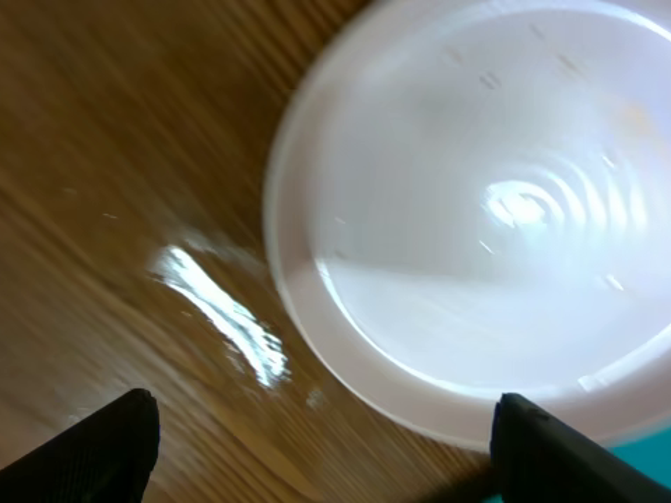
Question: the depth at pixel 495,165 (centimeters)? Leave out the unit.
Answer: 17.8

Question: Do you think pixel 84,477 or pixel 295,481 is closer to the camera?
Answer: pixel 84,477

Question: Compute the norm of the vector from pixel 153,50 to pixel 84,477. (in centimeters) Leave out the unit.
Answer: 16.7

